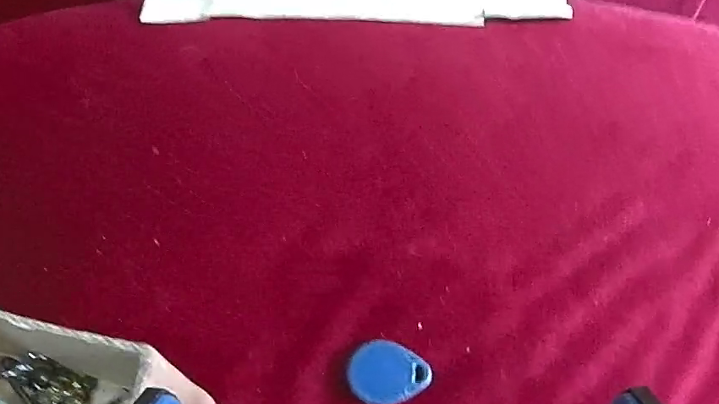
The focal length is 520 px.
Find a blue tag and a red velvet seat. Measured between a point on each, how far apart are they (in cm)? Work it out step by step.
Blue tag: at (388, 374), depth ≈ 20.6 cm
Red velvet seat: at (600, 203), depth ≈ 25.2 cm
Difference in the image plane ≈ 13.0 cm
Depth difference = 25.2 - 20.6 = 4.6 cm
Total distance = √(difference in the image plane² + depth difference²) = √(13.0² + 4.6²) = 13.8 cm
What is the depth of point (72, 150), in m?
0.266
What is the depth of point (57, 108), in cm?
28.4
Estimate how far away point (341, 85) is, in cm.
29.0
